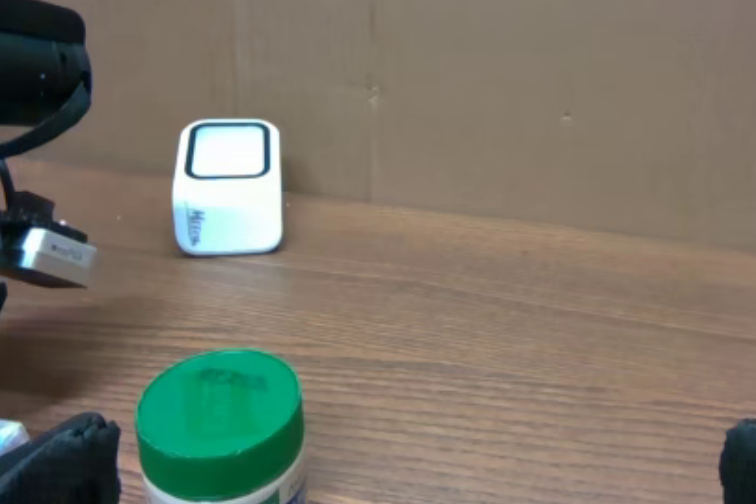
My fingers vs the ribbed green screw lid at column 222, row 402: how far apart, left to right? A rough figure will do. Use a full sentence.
The side offset from the fingertips to the ribbed green screw lid at column 222, row 402 works out to 0.09 metres left.

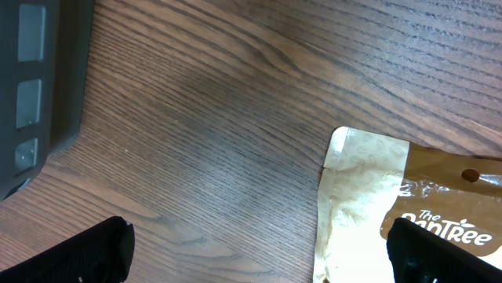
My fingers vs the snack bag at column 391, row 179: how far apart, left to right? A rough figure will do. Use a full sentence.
The side offset from the fingertips to the snack bag at column 391, row 179 works out to 0.09 metres right.

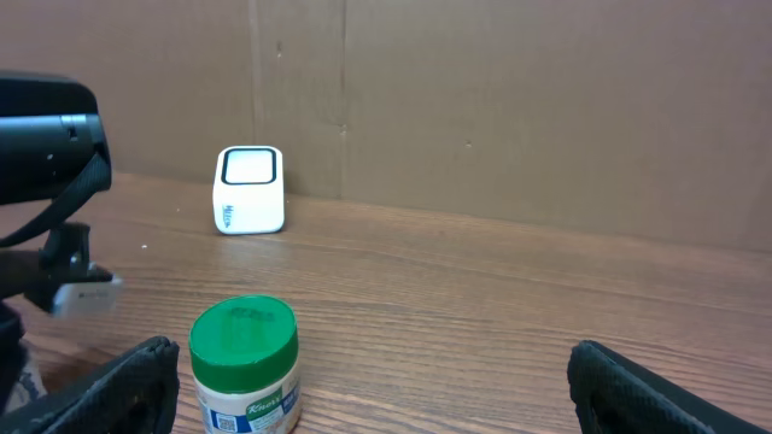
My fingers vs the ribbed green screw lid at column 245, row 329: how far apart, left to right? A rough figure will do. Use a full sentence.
The side offset from the fingertips to the ribbed green screw lid at column 245, row 329 works out to 0.09 metres left.

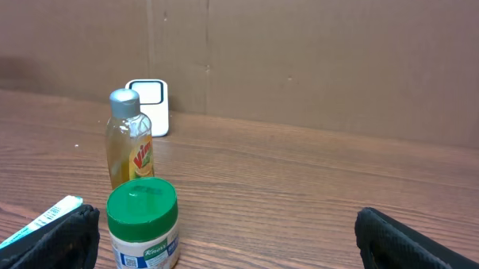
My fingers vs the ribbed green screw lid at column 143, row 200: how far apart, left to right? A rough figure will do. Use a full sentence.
The side offset from the fingertips to the ribbed green screw lid at column 143, row 200 works out to 0.09 metres left.

